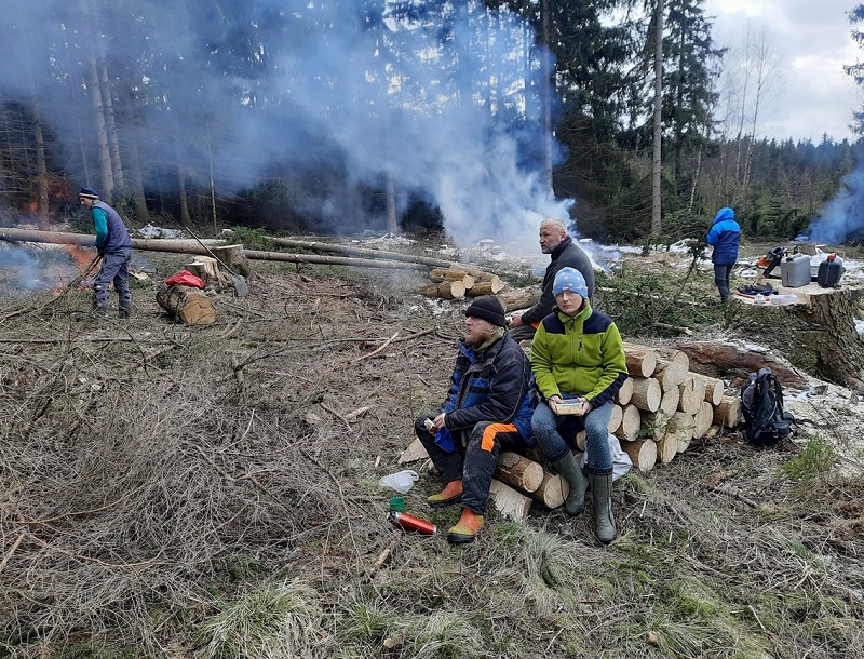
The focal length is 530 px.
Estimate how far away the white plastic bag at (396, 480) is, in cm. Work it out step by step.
Edges: (379, 486), (418, 474)
True size ≈ 29.1 cm
Size in pixels = √((418 − 379)² + (486 − 474)²) = 41 px
Depth = focal length × true size ÷ size in pixels = 530 × 29.1 ÷ 41 = 376.2 cm
